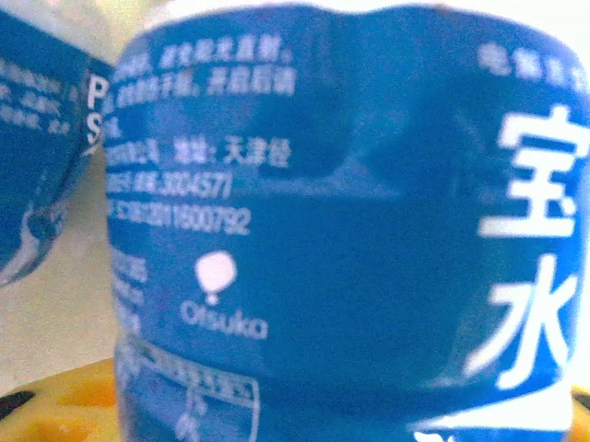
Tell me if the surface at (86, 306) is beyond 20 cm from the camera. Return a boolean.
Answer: False
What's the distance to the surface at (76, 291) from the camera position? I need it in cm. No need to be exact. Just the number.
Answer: 10
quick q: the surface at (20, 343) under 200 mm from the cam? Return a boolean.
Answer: True
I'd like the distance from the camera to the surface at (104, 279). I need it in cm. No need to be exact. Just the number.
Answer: 10
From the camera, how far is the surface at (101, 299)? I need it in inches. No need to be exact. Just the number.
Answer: 4
